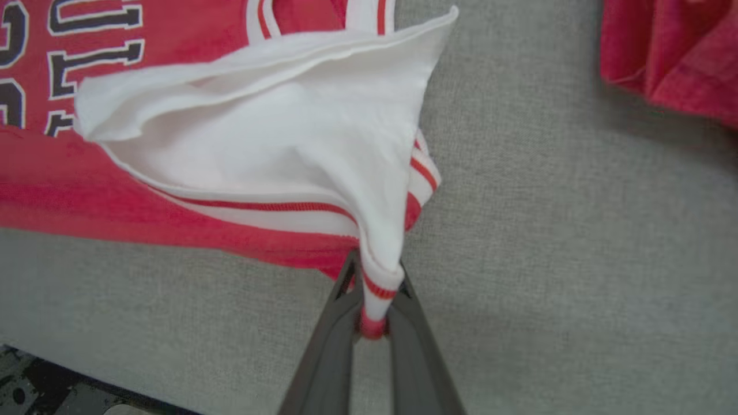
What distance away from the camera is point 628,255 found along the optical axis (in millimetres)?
125

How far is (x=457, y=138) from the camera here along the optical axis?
12.6 centimetres

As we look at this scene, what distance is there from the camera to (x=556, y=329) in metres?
0.126

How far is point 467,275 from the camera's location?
4.96 inches

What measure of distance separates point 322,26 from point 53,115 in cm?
13.0

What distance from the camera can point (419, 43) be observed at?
11.0 cm

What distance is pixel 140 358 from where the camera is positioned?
0.137 metres

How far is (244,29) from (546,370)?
0.656 ft

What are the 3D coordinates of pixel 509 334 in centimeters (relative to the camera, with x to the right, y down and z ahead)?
(6.4, 5.8, 12.6)

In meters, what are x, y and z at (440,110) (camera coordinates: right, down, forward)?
(0.033, -0.043, 0.126)

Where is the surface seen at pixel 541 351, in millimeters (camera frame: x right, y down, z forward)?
(79, 66, 125)

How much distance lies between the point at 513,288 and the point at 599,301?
0.136 feet

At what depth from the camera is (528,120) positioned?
0.125 m

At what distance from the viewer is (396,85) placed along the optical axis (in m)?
0.112

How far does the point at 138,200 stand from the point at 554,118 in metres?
0.187

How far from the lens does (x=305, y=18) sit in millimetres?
116

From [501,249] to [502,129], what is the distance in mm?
54
